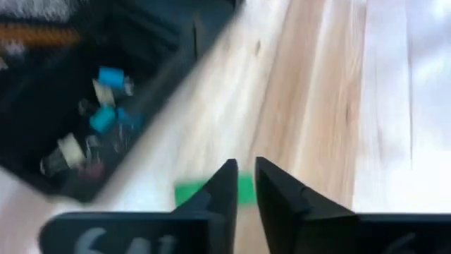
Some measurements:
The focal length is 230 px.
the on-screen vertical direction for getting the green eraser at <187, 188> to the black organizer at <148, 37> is up
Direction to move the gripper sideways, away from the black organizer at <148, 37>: right.
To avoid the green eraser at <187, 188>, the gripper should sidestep right.
